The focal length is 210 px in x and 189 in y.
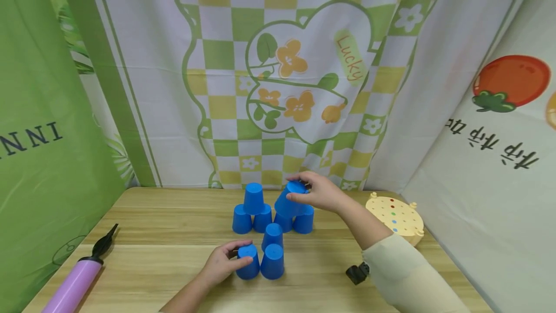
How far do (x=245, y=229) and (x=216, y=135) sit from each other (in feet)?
1.040

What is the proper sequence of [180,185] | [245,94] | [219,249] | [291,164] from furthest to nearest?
[180,185]
[291,164]
[245,94]
[219,249]

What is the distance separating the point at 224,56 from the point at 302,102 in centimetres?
23.6

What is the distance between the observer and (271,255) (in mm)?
481

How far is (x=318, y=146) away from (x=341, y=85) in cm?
21.8

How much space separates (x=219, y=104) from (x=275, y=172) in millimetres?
301

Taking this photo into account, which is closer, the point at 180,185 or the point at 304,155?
the point at 304,155

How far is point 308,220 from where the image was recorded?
2.010 ft

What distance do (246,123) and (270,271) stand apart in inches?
16.89

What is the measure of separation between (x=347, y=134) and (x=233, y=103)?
1.177 ft

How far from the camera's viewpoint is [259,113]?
0.586 meters

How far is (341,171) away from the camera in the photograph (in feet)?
2.475

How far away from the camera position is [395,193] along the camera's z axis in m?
0.810

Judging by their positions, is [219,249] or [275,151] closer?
[219,249]

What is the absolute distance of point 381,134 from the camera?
0.659m

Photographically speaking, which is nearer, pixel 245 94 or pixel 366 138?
pixel 245 94

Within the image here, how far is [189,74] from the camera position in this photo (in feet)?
1.714

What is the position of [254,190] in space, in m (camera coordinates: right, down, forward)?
(-0.053, 0.098, 0.549)

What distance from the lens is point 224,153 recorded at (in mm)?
668

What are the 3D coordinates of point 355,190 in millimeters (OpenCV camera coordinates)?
(309, 146, 802)

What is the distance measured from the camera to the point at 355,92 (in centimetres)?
52.8

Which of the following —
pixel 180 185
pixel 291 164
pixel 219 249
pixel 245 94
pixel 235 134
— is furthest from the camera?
pixel 180 185

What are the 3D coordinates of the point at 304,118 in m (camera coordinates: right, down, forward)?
(0.086, -0.122, 0.610)
